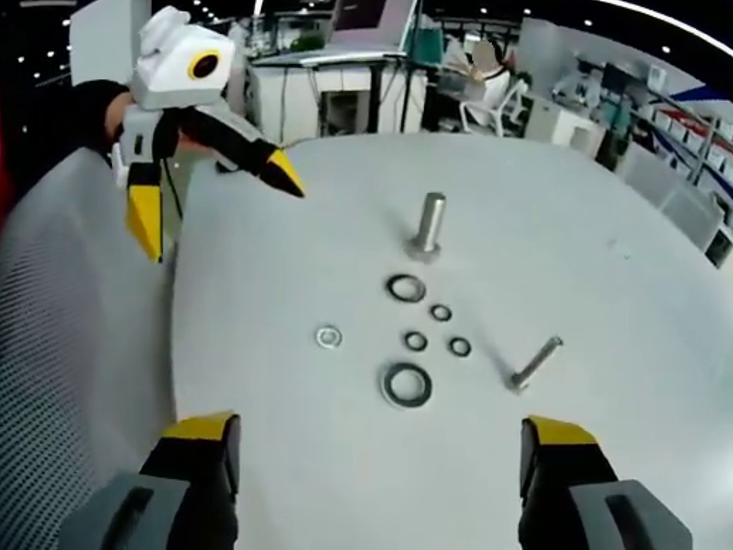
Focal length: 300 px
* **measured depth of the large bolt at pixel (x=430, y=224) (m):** 0.263
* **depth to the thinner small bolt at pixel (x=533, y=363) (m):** 0.171
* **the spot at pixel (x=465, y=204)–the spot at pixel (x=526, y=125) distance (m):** 2.701
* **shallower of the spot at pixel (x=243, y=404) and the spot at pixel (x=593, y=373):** spot at pixel (x=243, y=404)
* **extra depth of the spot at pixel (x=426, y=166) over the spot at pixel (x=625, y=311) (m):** 0.204
